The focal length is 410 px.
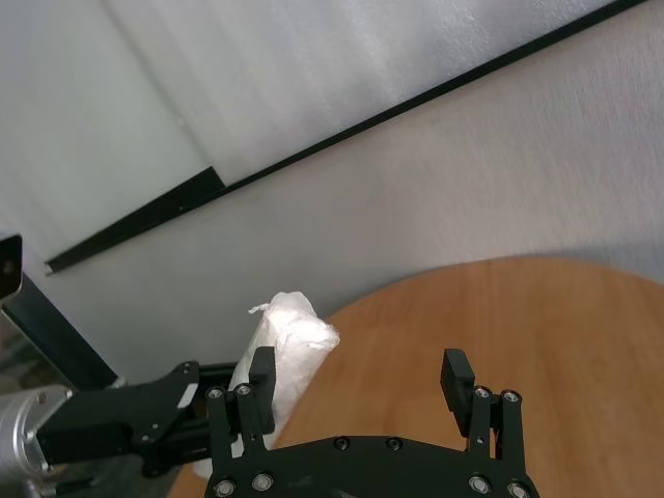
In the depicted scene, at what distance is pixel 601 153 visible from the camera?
16.86 inches

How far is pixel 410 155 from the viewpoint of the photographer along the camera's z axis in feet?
1.79

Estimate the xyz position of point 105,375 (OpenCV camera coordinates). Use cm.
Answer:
(-118.1, 64.4, 211.5)

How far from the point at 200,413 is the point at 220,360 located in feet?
3.54

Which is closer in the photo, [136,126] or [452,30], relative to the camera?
[452,30]

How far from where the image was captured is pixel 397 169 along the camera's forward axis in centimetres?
56.8

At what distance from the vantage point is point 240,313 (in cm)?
104.2

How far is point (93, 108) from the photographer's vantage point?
85.3 cm

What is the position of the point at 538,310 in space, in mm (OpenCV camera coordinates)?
(223, 64, 438)

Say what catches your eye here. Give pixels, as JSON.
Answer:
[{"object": "bag", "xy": [278, 354]}]

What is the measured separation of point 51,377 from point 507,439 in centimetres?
259.8

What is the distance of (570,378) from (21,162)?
1448 mm

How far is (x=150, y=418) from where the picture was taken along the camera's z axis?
25.3cm

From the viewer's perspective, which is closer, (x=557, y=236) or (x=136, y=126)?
(x=557, y=236)

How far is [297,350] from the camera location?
24.7cm

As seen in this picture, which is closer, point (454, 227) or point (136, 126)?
point (454, 227)

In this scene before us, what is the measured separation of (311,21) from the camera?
484mm

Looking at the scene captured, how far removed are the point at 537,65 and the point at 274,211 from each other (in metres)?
0.48
